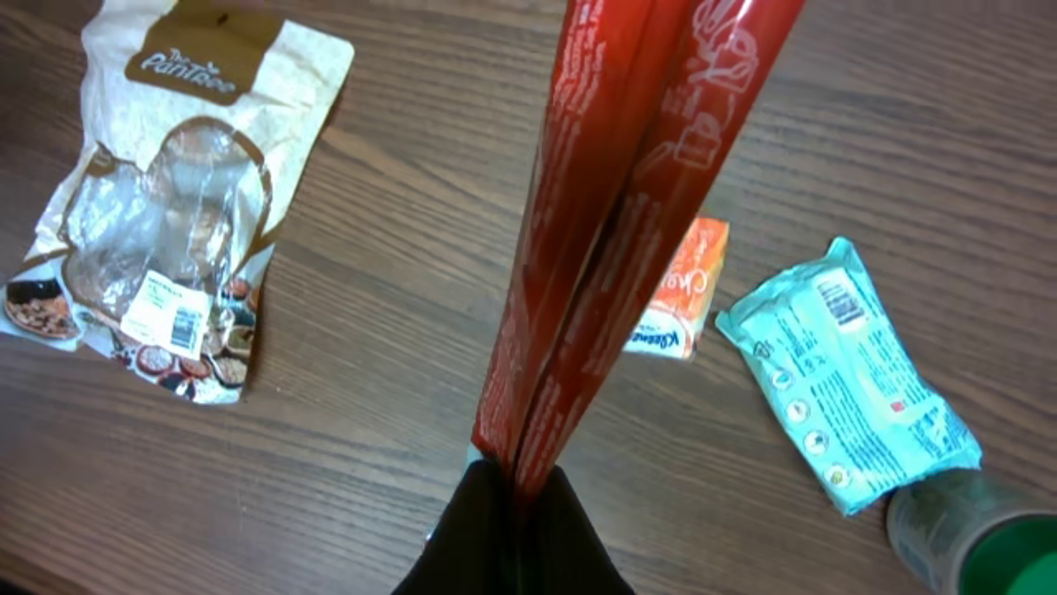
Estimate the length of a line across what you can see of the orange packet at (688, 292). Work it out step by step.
Actual span: about 7.5 cm
Edges: (655, 356), (726, 223)
Apparent span = sqrt((726 - 655)^2 + (356 - 223)^2) = 151 px
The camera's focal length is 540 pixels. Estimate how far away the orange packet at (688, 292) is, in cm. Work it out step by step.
Distance = focal length * actual span / apparent span = 540 * 7.5 / 151 = 26.8 cm
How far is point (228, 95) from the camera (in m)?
0.296
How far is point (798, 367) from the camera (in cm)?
26.8
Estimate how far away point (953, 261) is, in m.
0.274
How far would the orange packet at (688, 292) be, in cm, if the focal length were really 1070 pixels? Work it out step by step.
Distance = focal length * actual span / apparent span = 1070 * 7.5 / 151 = 53.1 cm
